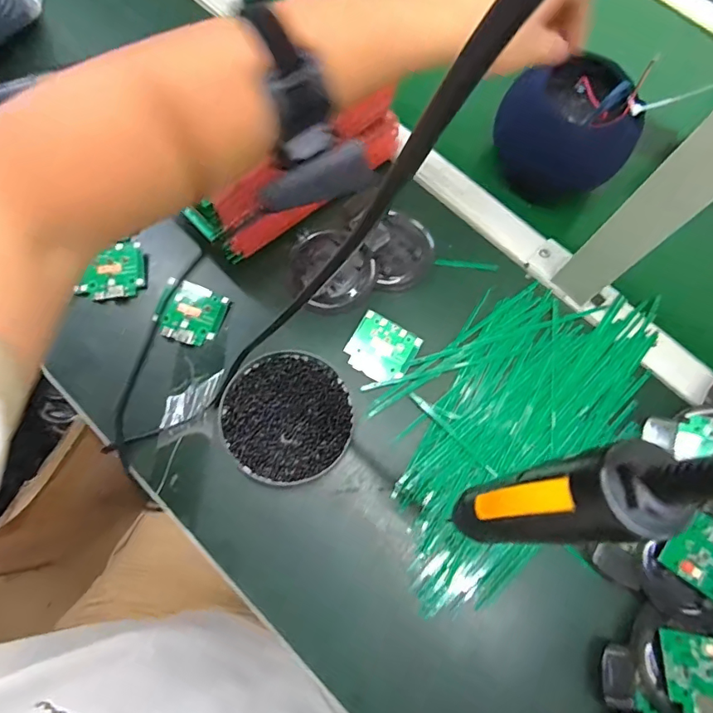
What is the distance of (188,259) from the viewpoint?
46.1 centimetres

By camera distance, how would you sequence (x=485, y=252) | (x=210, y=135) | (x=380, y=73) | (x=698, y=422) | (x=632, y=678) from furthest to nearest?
(x=485, y=252)
(x=698, y=422)
(x=632, y=678)
(x=380, y=73)
(x=210, y=135)

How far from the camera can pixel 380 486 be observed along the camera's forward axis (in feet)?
1.334

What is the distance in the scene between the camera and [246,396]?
0.403 m

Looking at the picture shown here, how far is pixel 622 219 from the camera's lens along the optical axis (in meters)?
0.361

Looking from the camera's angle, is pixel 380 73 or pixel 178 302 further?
pixel 178 302

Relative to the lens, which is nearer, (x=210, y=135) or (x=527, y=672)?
(x=210, y=135)

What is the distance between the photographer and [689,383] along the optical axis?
1.433 feet

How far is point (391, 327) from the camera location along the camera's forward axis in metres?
0.440

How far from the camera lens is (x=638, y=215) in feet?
1.146

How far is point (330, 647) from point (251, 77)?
0.398 meters

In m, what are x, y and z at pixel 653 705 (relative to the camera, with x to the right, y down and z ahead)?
(0.222, 0.261, 0.354)

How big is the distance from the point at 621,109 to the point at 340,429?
0.395 metres

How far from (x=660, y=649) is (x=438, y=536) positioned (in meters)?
0.178

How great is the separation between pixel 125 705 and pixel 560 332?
43.1 centimetres

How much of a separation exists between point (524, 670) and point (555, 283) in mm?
341

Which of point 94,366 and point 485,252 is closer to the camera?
point 94,366

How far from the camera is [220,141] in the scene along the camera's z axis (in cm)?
23.9

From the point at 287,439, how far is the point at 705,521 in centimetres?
34.2

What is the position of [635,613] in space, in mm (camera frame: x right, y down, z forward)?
(221, 204, 374)

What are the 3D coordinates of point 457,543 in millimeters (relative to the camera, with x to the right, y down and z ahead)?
(84, 156, 393)

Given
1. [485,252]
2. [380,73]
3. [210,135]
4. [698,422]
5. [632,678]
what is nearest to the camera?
[210,135]

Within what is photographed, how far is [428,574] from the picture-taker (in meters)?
0.386
